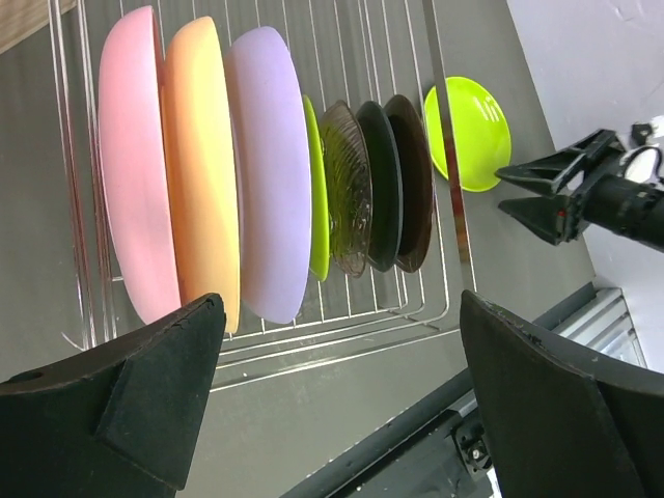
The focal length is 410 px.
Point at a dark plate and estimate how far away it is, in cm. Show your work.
Location: (405, 119)
Edge pixels: (406, 98), (418, 269)
Size in the image = sqrt((418 - 406)^2 + (269 - 98)^2) = 171 px
Real size ≈ 14.0 cm
Depth = focal length * real size / size in the image = 410 * 14.0 / 171 = 33.6 cm
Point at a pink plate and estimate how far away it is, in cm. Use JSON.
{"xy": [132, 61], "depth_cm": 17.6}
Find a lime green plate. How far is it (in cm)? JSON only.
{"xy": [482, 140], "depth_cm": 54.1}
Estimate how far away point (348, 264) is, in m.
0.340
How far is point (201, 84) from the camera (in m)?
0.184
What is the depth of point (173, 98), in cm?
18.4
